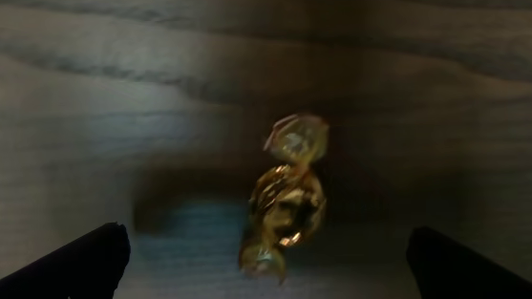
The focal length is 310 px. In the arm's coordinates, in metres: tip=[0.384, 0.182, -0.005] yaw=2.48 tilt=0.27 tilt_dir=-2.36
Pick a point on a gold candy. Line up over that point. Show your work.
Gold candy: pixel (287, 194)
Spot straight below the gripper: (272, 224)
Error right in the image ≈ 0.005 m
Error up in the image ≈ 0.010 m
Image right, in the arm's axes = (cos(yaw), sin(yaw)) = (cos(2.48), sin(2.48)) = (-0.789, 0.614)
Image up, in the arm's axes = (-sin(yaw), cos(yaw)) = (-0.614, -0.789)
Move = error right · image right + error up · image up = 0.005 · (-0.789, 0.614) + 0.010 · (-0.614, -0.789) = (-0.010, -0.005) m
Goal = tip + move = (0.384, 0.182) + (-0.010, -0.005) = (0.374, 0.177) m
Length of the move = √((-0.010)² + (-0.005)²) = 0.011 m
Lined up before the move (within 0.02 m)? 0.011 < 0.02, so yes
